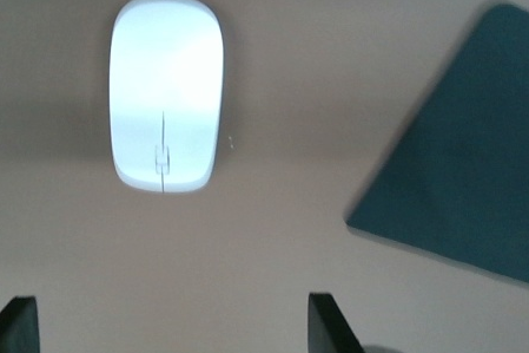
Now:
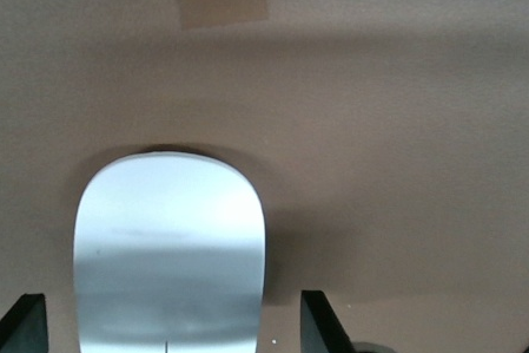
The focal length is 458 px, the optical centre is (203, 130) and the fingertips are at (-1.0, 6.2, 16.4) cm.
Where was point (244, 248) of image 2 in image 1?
[211, 58]
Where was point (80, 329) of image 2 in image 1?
[111, 117]
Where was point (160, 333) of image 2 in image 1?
[160, 107]
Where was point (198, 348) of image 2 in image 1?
[183, 117]
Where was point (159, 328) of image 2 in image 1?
[160, 104]
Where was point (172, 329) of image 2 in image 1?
[168, 105]
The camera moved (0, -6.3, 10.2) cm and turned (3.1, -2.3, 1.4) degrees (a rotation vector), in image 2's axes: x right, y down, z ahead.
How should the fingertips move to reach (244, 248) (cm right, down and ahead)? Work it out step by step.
Same point in image 1: (211, 58)
Lens distortion: small
With the camera's turn undone = (211, 58) rotated by (-3.1, 2.3, -1.4) degrees = (228, 83)
Parallax in y = 83 - 248 = -165 px
Pixels from centre = 83 - 130 = -47 px
Depth = (focal length × move down - pixels from centre × move ahead) / parallax = (458 × (-6.3) - (-47) × 10.2) / (-165) = (-2885.4 - (-479.4)) / (-165) = -2406 / (-165) = 14.6 cm
Right of the camera = (x - centre x) × depth / focal length = (244 - 203) × 14.6 / 458 = 1.3 cm
Down from the camera = (y - centre y) × depth / focal length = (248 - 130) × 14.6 / 458 = 3.8 cm
Offset = (right, down, depth) - fingertips = (1.3, 3.8, 14.6) - (-1.0, 6.2, 16.4) = (2.3, -2.4, -1.8) cm
Between the fingers? no
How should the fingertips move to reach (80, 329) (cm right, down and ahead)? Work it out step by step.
Same point in image 1: (111, 117)
Lens distortion: small
With the camera's turn undone = (111, 117) rotated by (-3.1, 2.3, -1.4) degrees = (130, 144)
Parallax in y = 144 - 329 = -185 px
Pixels from centre = 144 - 130 = 14 px
Depth = (focal length × move down - pixels from centre × move ahead) / parallax = (458 × (-6.3) - 14 × 10.2) / (-185) = (-2885.4 - 142.8) / (-185) = -3028.2 / (-185) = 16.4 cm
Right of the camera = (x - centre x) × depth / focal length = (80 - 203) × 16.4 / 458 = -4.4 cm
Down from the camera = (y - centre y) × depth / focal length = (329 - 130) × 16.4 / 458 = 7.1 cm
Offset = (right, down, depth) - fingertips = (-4.4, 7.1, 16.4) - (-1.0, 6.2, 16.4) = (-3.4, 0.9, 0.0) cm
Between the fingers? maybe
